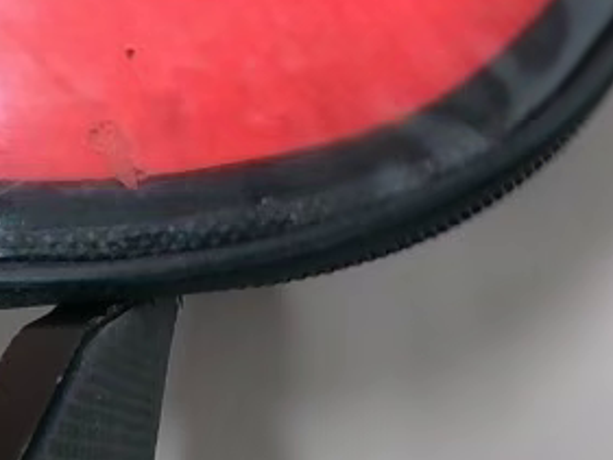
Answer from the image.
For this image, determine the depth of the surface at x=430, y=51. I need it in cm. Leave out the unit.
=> 11.8
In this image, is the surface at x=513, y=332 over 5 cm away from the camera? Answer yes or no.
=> Yes
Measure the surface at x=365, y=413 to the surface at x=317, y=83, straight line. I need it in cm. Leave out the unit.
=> 4.6
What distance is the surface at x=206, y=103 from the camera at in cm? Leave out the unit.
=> 10.4
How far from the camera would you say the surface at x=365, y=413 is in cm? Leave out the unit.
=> 12.0
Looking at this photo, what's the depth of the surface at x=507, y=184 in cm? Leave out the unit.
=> 11.2
